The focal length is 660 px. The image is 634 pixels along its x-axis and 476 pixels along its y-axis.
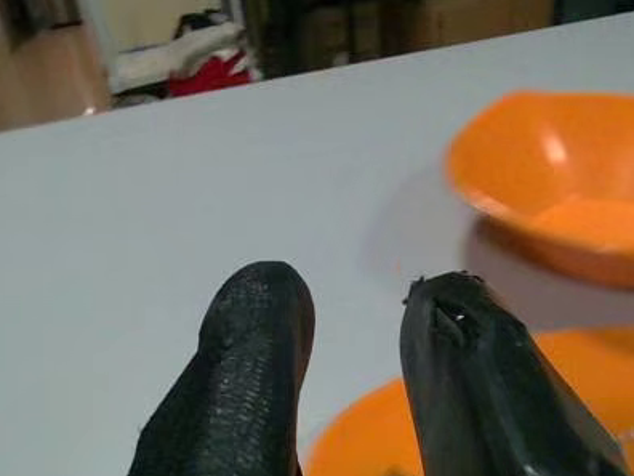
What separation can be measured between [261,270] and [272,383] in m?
0.03

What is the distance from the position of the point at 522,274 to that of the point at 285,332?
0.29m

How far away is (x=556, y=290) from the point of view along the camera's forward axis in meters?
0.34

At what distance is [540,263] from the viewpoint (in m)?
0.36

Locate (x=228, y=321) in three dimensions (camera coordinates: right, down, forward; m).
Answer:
(-0.010, 0.010, 0.078)

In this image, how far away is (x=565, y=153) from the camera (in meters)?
0.41

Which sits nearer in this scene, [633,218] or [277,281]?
[277,281]

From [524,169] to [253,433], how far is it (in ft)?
1.20

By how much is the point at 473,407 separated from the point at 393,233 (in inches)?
12.96

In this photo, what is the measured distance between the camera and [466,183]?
345mm

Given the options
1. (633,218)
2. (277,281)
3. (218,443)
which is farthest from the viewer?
(633,218)

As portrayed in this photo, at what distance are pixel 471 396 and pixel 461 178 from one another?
0.931 ft

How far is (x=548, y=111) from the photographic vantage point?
1.353 feet

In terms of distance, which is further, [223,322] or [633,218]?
[633,218]

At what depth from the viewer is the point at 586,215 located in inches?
15.50

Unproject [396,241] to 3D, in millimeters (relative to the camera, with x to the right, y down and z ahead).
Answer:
(47, 2, 388)

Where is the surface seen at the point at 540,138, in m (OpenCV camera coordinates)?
(0.139, -0.061, 0.409)

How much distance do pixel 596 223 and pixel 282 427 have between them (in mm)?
365

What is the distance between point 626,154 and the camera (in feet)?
1.29

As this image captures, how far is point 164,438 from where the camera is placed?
6.4cm

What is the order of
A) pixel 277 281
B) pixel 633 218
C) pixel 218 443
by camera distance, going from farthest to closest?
pixel 633 218
pixel 277 281
pixel 218 443

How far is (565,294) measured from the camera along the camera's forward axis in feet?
1.10
